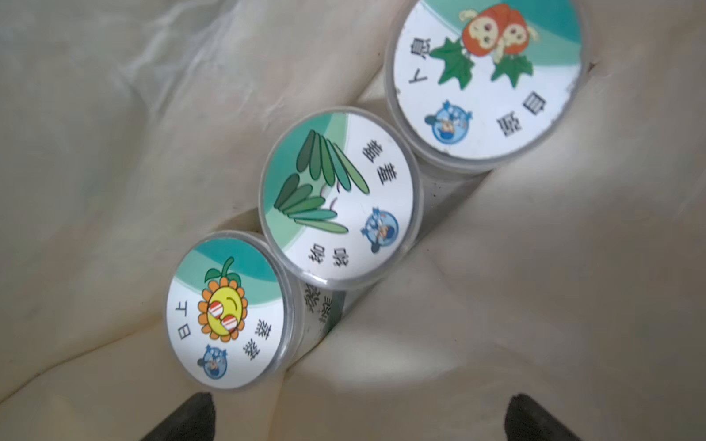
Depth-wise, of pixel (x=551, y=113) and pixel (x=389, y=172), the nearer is pixel (x=551, y=113).
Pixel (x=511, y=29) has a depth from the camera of 0.111 metres.
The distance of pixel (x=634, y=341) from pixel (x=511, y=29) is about 0.156 metres.
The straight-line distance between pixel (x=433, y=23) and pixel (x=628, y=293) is 0.163 metres.
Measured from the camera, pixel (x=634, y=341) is 0.149 metres away.
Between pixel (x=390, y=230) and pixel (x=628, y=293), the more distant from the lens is pixel (x=628, y=293).
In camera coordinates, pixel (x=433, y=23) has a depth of 0.122 metres.
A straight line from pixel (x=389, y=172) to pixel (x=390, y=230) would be 0.023 metres long.
